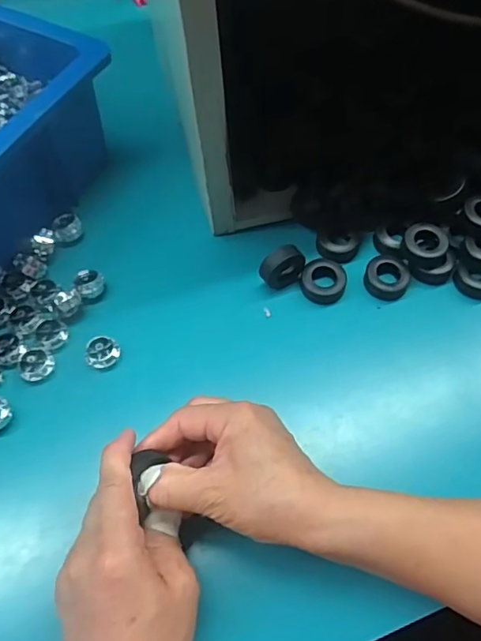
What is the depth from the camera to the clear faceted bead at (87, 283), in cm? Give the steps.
Edges: (89, 269), (89, 301)
Real size across the view ≈ 2.6 cm
Size in pixels = 301 - 269 = 32 px
Focal length ≈ 520 px
Depth = focal length * real size / size in pixels = 520 * 2.6 / 32 = 42.2 cm
